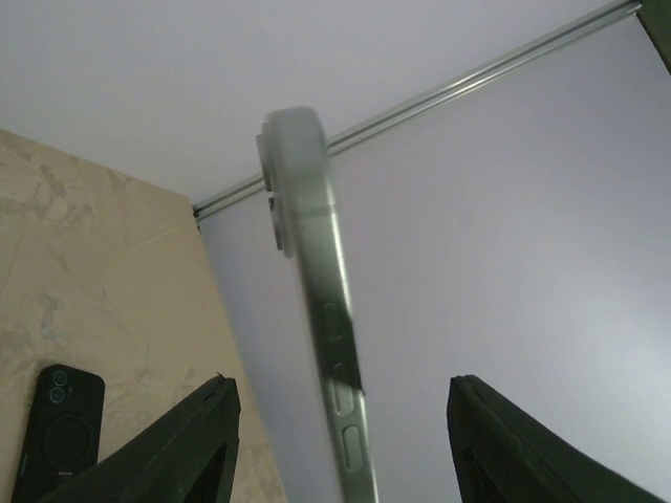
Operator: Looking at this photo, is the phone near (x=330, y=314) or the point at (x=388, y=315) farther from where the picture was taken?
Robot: point at (x=388, y=315)
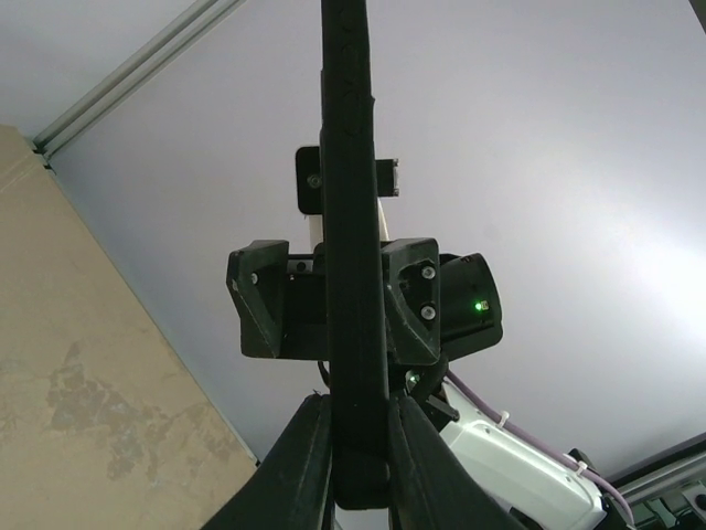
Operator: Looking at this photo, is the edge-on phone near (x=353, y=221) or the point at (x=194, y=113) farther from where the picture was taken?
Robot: point at (x=194, y=113)
